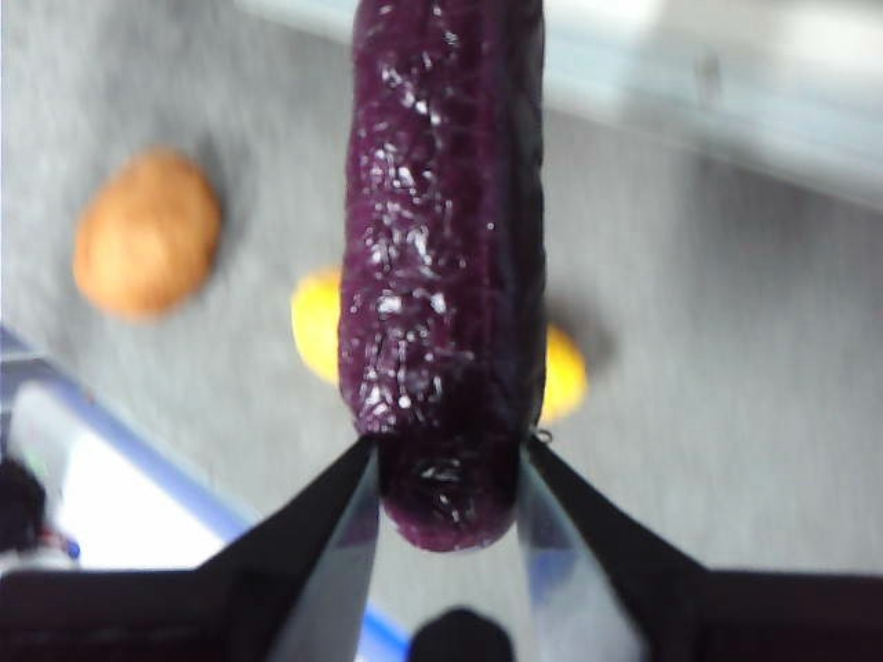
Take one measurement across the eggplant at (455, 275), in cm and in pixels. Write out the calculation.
Real size ≈ 3.9 cm
Endpoints: (342, 275), (544, 275)
Apparent size = 544 - 342 = 202 px
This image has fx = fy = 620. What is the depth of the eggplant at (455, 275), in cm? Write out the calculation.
Depth = focal length × real size / apparent size = 620 × 3.9 / 202 = 12.0 cm
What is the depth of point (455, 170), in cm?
11.1
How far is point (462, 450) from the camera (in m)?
0.116
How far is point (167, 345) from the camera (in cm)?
37.6
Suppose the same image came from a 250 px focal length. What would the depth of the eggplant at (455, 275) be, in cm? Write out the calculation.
Depth = focal length × real size / apparent size = 250 × 3.9 / 202 = 4.8 cm
